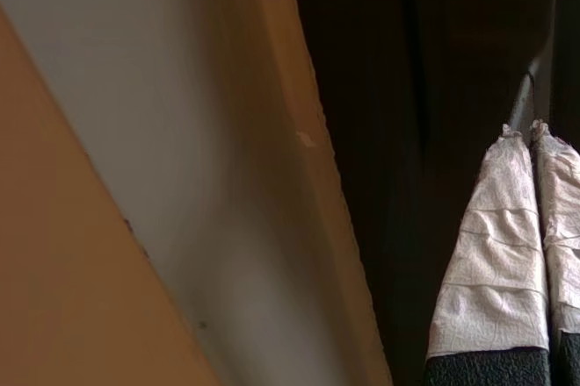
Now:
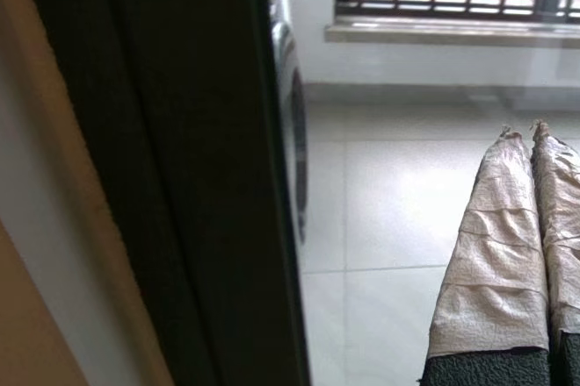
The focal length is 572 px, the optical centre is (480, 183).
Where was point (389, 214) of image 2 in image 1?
out of view
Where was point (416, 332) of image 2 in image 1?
out of view
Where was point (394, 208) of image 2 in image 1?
out of view
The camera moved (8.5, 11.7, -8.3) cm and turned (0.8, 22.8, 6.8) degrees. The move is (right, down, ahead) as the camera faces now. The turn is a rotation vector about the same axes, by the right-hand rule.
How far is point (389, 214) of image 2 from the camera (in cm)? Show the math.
In image 1: out of view, so can't triangulate
Depth ≈ 153.9 cm
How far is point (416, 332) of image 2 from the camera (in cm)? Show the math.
In image 1: out of view, so can't triangulate
Depth ≈ 128.6 cm
